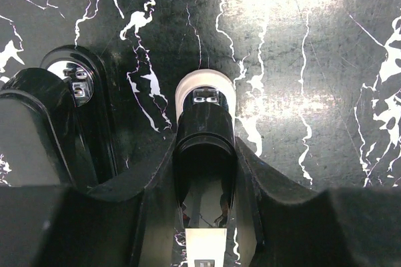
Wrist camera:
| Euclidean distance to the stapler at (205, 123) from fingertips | 3 cm. |
